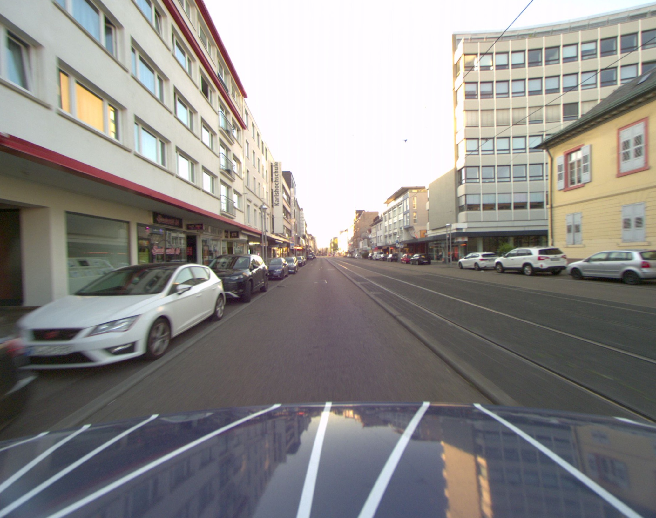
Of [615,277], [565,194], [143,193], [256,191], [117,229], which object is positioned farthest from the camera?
[256,191]

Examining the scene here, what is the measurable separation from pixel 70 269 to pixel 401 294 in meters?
10.5

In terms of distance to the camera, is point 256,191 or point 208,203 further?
point 256,191

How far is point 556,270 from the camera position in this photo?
16.2m

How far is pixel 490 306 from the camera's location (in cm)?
803

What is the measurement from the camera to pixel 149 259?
1125 cm

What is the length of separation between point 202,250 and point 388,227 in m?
59.4

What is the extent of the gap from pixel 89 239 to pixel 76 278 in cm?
226

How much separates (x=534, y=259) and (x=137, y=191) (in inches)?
764

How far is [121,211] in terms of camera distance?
9750 mm

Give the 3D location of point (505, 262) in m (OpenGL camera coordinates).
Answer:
(11.81, -0.24, -19.16)

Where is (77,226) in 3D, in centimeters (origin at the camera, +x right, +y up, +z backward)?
(-879, 114, -1017)

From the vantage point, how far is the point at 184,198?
1429 cm

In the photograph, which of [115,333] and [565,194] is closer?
[115,333]

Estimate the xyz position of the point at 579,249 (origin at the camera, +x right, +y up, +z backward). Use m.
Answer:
(15.97, 0.57, -18.33)

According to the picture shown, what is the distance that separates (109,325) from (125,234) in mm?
7634

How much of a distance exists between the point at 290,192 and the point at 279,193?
79.0ft

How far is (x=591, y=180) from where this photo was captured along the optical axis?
17.3 metres

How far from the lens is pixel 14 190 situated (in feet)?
21.0

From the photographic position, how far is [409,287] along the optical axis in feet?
42.3

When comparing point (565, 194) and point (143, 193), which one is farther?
point (565, 194)

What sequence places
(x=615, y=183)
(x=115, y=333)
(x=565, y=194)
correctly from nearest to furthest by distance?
(x=115, y=333)
(x=615, y=183)
(x=565, y=194)

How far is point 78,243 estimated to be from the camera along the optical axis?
33.5 ft
